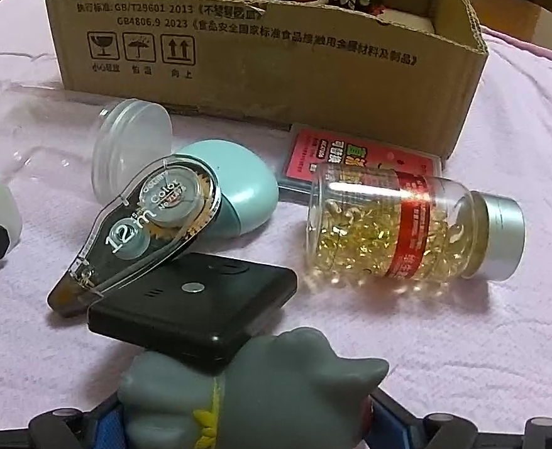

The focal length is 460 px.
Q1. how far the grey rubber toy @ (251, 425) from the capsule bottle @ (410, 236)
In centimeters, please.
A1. 10.0 cm

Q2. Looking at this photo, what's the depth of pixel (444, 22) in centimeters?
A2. 34.4 cm

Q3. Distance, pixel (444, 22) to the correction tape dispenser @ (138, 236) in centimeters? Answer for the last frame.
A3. 30.7 cm

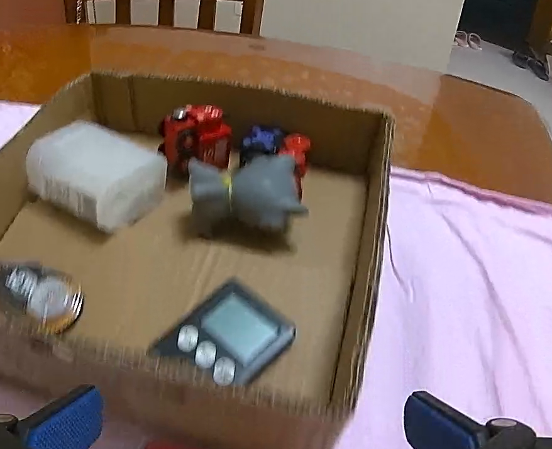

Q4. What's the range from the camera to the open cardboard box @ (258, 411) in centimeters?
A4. 17.1 cm

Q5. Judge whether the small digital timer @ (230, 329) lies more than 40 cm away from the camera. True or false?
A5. False

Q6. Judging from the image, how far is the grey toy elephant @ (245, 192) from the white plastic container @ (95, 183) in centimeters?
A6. 9.5 cm

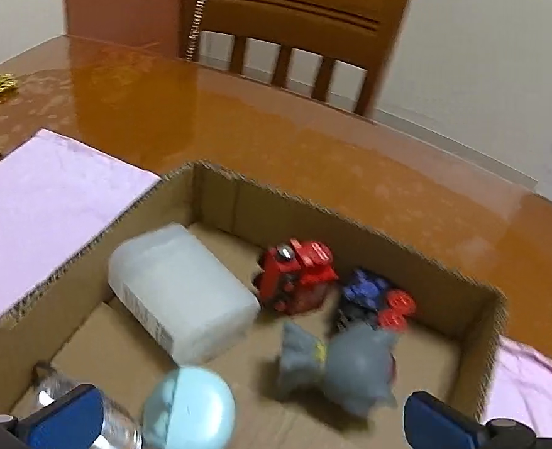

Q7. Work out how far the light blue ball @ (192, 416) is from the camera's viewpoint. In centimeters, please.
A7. 23.4 cm

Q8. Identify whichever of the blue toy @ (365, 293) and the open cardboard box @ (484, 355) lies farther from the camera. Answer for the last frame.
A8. The blue toy

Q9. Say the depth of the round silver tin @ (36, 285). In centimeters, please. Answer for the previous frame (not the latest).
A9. 24.7 cm

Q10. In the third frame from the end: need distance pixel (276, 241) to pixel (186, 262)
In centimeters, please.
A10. 5.3 cm

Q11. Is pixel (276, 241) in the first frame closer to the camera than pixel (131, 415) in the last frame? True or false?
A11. True

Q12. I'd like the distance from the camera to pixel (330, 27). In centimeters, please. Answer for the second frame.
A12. 198.5 cm

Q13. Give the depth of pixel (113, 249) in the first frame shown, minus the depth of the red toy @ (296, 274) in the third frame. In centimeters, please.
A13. -12.1 cm

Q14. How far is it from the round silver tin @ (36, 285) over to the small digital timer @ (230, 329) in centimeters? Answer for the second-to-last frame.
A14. 11.8 cm

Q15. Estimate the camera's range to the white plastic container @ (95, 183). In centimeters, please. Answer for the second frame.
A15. 27.8 cm

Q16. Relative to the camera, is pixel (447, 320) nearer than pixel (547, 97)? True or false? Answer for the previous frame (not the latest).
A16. True

